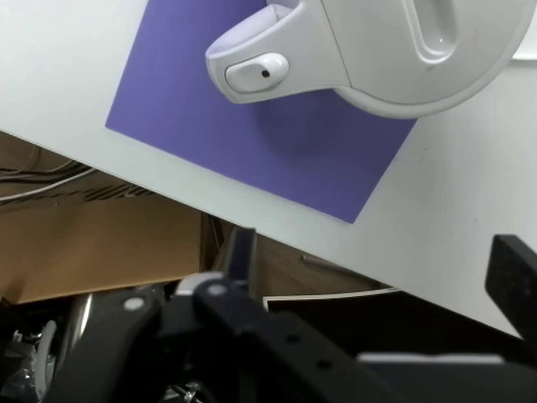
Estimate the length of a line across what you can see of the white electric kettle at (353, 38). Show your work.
Real span ≈ 18.3 cm
Edges: (218, 38), (522, 38)
Span in the image = 522 - 218 = 304 px
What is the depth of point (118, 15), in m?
0.387
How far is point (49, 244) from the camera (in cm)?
89.4
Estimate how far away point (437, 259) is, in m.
0.531
